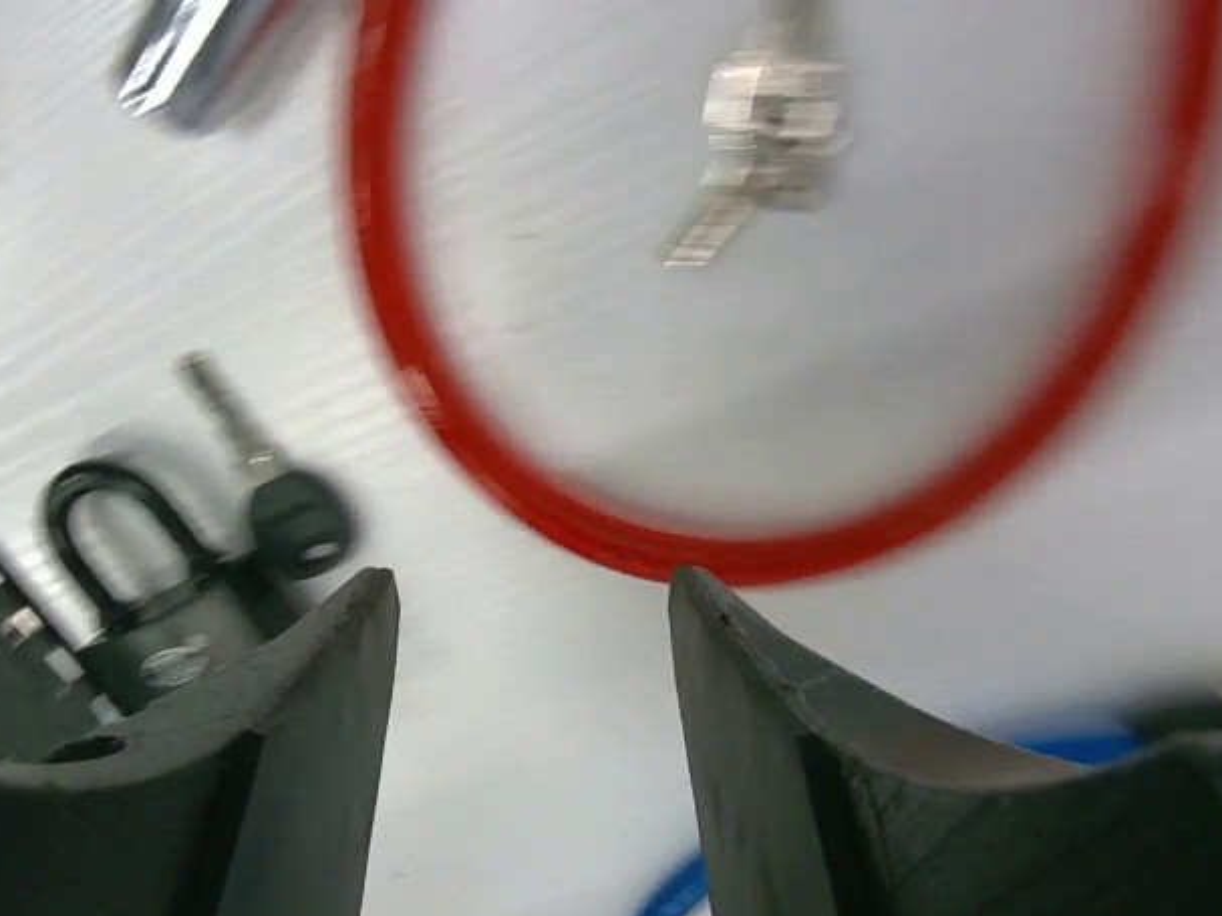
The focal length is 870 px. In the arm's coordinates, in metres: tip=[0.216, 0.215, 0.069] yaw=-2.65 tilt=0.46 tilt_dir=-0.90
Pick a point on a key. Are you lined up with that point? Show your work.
Key: at (294, 508)
Going straight down, the gripper lands at: (561, 439)
Gap right in the picture ≈ -0.067 m
Gap up in the picture ≈ -0.020 m
Picture right, in the arm's axes = (cos(yaw), sin(yaw)) = (cos(-2.65), sin(-2.65)) = (-0.882, -0.472)
Picture up, in the arm's axes = (-sin(yaw), cos(yaw)) = (0.472, -0.882)
Move = gap right × picture right + gap up × picture up = -0.067 × (-0.882, -0.472) + (-0.020) × (0.472, -0.882) = (0.050, 0.049) m
New position = tip + move = (0.216, 0.215) + (0.050, 0.049) = (0.266, 0.264) m
Length of the move = √(0.050² + 0.049²) = 0.070 m
Lined up (within 0.02 m)? 0.070 ≥ 0.02, so no
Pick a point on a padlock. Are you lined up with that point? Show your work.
Padlock: at (176, 633)
Going straight down, the gripper lands at: (561, 439)
Gap right in the picture ≈ -0.095 m
Gap up in the picture ≈ -0.047 m
Picture right, in the arm's axes = (cos(yaw), sin(yaw)) = (cos(-2.65), sin(-2.65)) = (-0.882, -0.472)
Picture up, in the arm's axes = (-sin(yaw), cos(yaw)) = (0.472, -0.882)
Move = gap right × picture right + gap up × picture up = -0.095 × (-0.882, -0.472) + (-0.047) × (0.472, -0.882) = (0.062, 0.086) m
New position = tip + move = (0.216, 0.215) + (0.062, 0.086) = (0.278, 0.301) m
Length of the move = √(0.062² + 0.086²) = 0.106 m
Lined up (within 0.02 m)? 0.106 ≥ 0.02, so no
